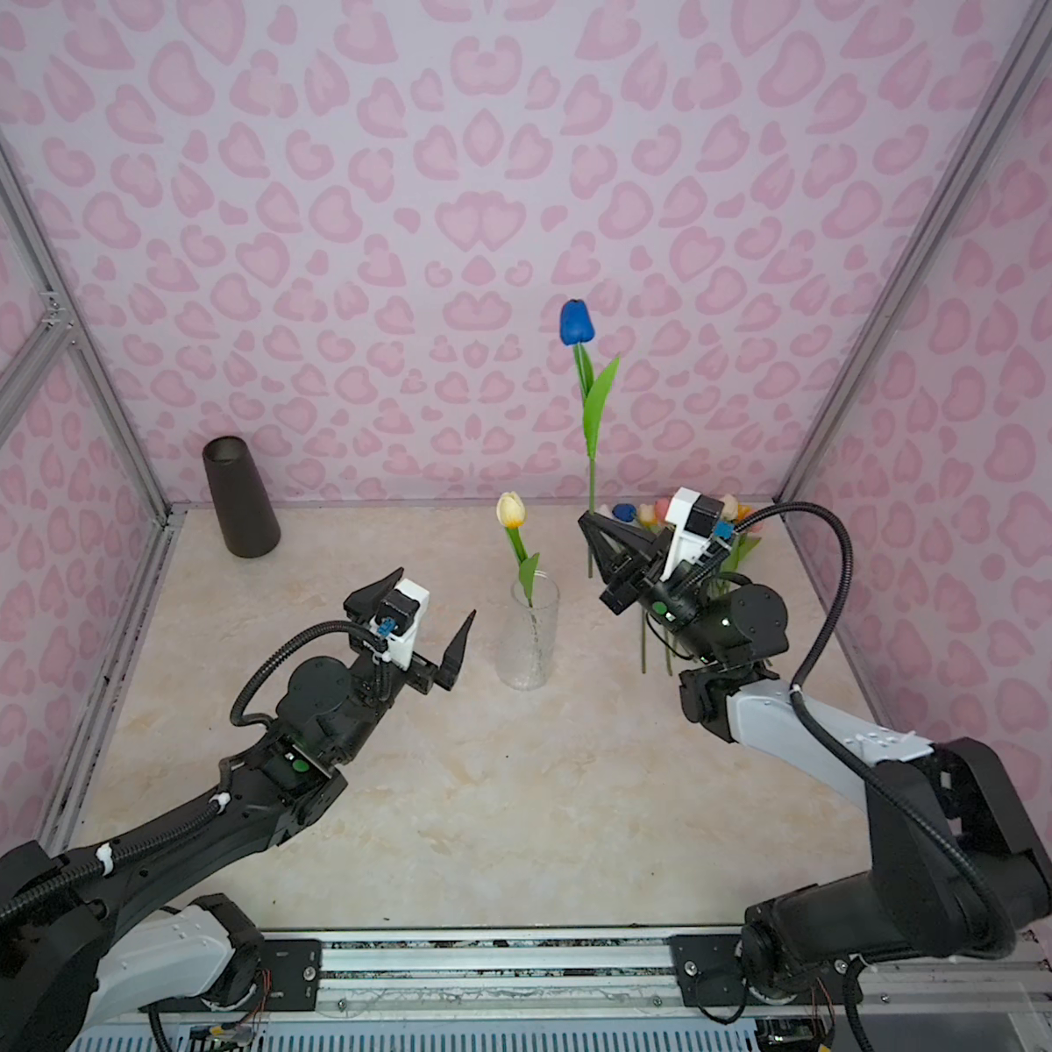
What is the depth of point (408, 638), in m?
0.623
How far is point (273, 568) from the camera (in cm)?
114.0
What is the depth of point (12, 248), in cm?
85.1
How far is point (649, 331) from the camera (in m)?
1.007
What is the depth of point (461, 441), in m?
1.159
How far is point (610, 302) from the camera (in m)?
0.974
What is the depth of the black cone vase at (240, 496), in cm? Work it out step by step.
Physical span ≈ 22.5 cm
Opposite edges: (222, 434), (258, 558)
Span in pixels = √((258 - 222)² + (558 - 434)²) = 129 px
Focal length ≈ 660 px
Distance = focal length × physical span / span in pixels = 660 × 22.5 / 129 = 115.1 cm
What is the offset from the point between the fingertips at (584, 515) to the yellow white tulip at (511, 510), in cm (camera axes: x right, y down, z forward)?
-7.4, -1.1, 6.7
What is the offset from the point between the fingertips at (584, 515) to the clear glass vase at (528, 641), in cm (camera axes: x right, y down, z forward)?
-4.0, 16.0, 16.6
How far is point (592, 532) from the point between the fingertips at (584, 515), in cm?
2.1
